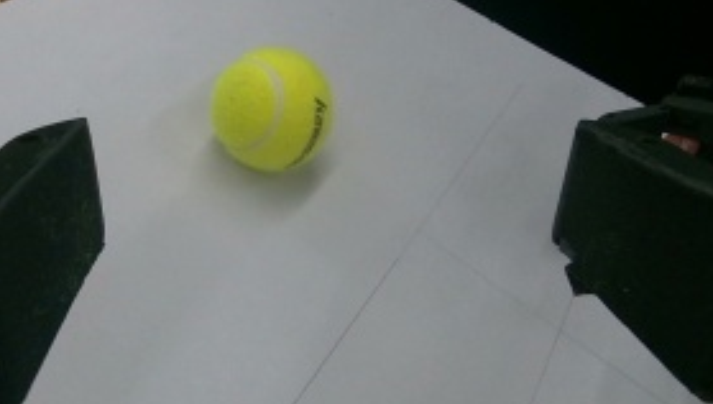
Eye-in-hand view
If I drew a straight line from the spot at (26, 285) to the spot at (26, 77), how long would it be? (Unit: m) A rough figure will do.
0.29
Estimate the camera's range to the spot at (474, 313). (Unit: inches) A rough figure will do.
12
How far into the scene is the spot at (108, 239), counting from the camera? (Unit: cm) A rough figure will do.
26
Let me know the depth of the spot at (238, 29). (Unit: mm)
391
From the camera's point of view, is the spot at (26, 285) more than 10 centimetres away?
No
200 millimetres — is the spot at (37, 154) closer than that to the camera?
Yes
